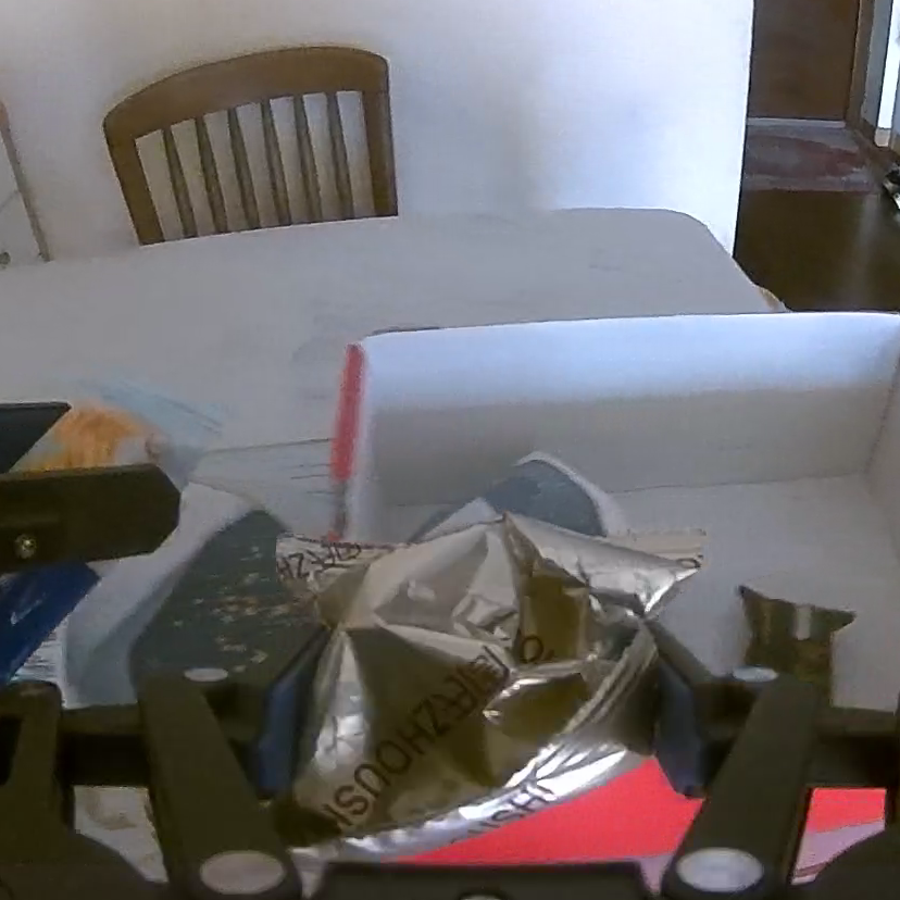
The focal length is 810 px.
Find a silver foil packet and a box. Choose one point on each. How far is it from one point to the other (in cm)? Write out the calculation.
Silver foil packet: pixel (487, 661), depth ≈ 11.3 cm
Box: pixel (819, 440), depth ≈ 41.1 cm
Difference across the image ≈ 18.4 cm
Depth difference = 41.1 − 11.3 = 29.8 cm
Total distance = √(difference across the image² + depth difference²) = √(18.4² + 29.8²) = 35.0 cm
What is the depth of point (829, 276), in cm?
206.0
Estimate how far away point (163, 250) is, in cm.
69.1
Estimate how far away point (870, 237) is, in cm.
221.9
